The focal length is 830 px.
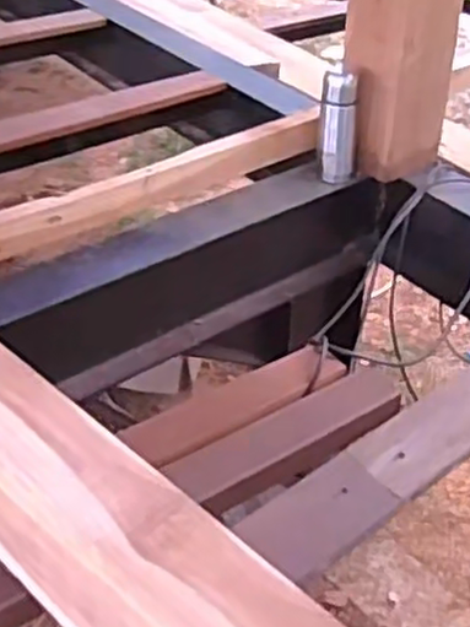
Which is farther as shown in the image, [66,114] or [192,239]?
[66,114]

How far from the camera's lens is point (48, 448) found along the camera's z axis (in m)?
0.745

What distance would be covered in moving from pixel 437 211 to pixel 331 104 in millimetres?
270

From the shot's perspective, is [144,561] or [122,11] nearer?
[144,561]

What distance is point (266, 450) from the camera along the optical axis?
1.048 meters

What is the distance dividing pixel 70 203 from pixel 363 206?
2.111 ft

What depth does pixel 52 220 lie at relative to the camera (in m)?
1.294

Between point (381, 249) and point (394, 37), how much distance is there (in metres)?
0.378

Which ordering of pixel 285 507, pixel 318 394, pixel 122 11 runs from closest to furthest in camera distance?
pixel 285 507, pixel 318 394, pixel 122 11

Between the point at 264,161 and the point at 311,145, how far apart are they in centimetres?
9.0

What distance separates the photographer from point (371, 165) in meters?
1.471

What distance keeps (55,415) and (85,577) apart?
0.462ft

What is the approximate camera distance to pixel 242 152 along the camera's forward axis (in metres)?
1.444

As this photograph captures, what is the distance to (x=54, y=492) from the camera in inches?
28.22

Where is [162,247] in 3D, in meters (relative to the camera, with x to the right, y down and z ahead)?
(-0.113, -0.107, 1.322)

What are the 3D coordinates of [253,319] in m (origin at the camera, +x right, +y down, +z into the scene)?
(0.035, 0.008, 1.504)

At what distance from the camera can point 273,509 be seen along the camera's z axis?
2.925 feet

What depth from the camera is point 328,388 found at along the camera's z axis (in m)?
1.111

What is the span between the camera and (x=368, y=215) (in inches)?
66.65

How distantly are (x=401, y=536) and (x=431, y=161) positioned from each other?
95.6 cm

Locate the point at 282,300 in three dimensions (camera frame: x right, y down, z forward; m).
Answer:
(0.091, -0.028, 1.557)

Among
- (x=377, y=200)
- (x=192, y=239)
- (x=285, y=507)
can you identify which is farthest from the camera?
(x=377, y=200)

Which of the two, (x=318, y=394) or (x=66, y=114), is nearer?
(x=318, y=394)
